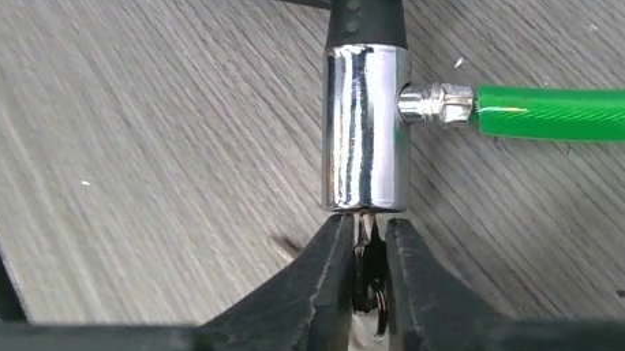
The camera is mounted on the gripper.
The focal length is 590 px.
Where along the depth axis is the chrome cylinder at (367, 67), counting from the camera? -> 13.8 cm.
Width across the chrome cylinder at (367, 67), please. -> Somewhere near 2.0 cm.
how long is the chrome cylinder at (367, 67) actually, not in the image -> Roughly 3.8 cm at its longest.
